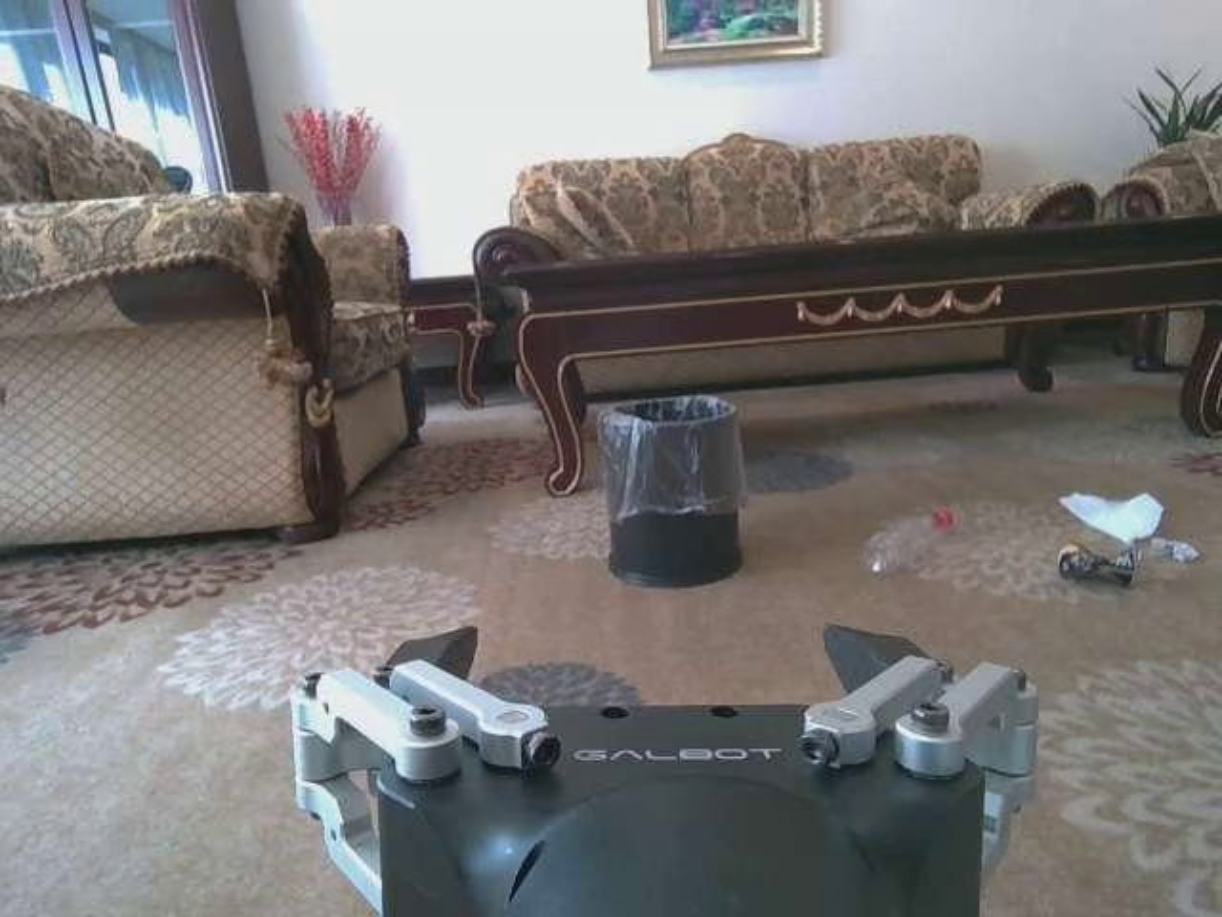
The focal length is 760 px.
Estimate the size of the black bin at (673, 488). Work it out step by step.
Actual span ≈ 31.1 cm
Edges: (667, 400), (681, 584)
Span in the image = √((681 − 667)² + (584 − 400)²) = 185 px
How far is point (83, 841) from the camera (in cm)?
71.0
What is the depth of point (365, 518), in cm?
165.4
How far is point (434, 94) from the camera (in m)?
3.371
